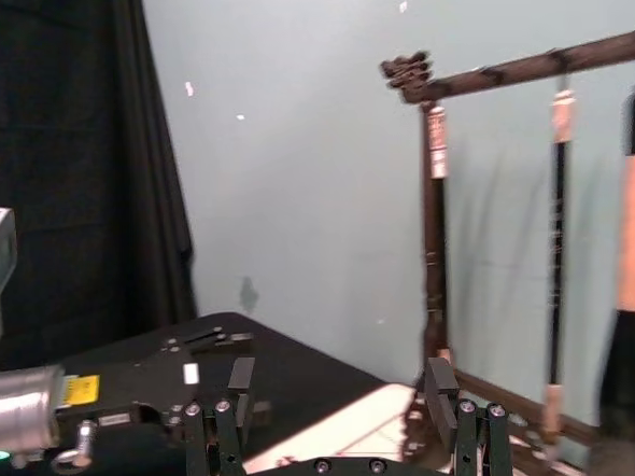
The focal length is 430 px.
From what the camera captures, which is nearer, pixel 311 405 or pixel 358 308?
pixel 311 405

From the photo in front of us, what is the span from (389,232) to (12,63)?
73.7 centimetres

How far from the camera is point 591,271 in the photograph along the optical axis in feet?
1.14

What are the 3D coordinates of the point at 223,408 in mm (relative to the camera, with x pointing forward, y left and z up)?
(139, 31, -56)

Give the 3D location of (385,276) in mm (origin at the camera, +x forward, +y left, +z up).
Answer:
(536, -86, -48)

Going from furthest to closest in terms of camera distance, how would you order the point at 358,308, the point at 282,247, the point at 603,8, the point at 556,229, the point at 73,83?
1. the point at 73,83
2. the point at 282,247
3. the point at 358,308
4. the point at 603,8
5. the point at 556,229

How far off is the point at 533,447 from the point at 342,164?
1.239ft

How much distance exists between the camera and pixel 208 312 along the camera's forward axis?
39.57 inches

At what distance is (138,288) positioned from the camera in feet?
3.09

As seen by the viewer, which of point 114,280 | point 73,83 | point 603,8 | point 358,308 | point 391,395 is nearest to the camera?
point 603,8

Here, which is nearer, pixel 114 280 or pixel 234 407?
pixel 234 407

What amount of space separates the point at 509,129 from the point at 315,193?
0.29 metres

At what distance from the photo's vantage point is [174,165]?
37.26 inches

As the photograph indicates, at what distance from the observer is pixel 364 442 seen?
0.42m

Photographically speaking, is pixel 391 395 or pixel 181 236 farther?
pixel 181 236

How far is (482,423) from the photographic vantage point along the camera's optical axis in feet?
0.44

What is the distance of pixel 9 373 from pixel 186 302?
2.193 feet

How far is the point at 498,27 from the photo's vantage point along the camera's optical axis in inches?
14.54

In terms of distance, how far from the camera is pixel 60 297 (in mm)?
826

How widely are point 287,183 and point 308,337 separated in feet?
0.83

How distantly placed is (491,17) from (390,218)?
0.23 metres

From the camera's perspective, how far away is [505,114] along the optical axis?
0.38 metres

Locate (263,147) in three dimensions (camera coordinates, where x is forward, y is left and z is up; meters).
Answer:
(0.692, 0.089, 0.148)
